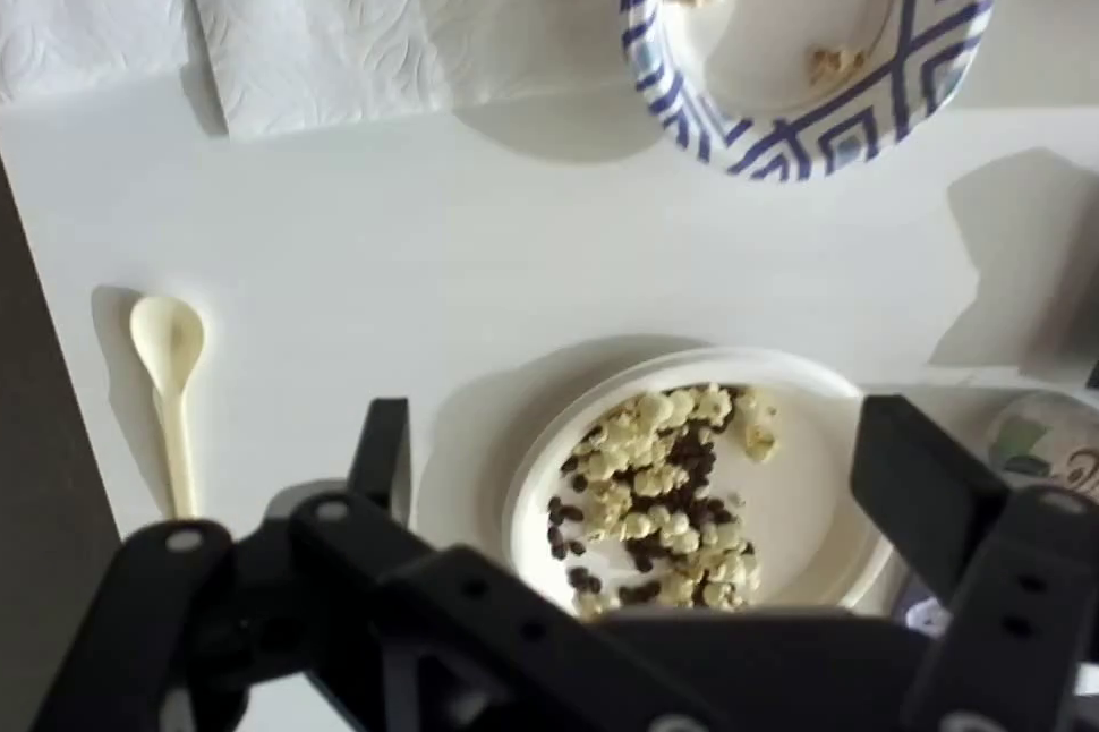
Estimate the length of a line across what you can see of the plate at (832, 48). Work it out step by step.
Actual span ≈ 14.2 cm
Opposite edges: (624, 48), (977, 48)
Span in the image = 977 - 624 = 353 px
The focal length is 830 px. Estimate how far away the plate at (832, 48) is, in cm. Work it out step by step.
Depth = focal length · actual span / span in the image = 830 · 14.2 / 353 = 33.4 cm
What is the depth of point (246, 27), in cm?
35.0
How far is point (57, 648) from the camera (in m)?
1.44
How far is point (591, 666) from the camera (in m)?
0.08
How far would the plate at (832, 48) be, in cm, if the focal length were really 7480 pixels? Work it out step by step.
Depth = focal length · actual span / span in the image = 7480 · 14.2 / 353 = 300.9 cm
